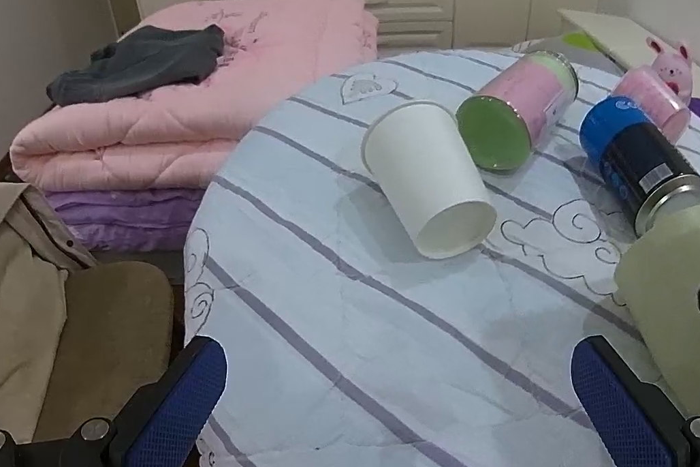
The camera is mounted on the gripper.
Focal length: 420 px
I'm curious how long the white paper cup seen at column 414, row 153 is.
102 mm
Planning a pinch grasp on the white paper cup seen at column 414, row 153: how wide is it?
58 mm
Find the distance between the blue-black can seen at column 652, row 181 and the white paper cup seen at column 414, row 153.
162 mm
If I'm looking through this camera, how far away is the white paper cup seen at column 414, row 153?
253 mm
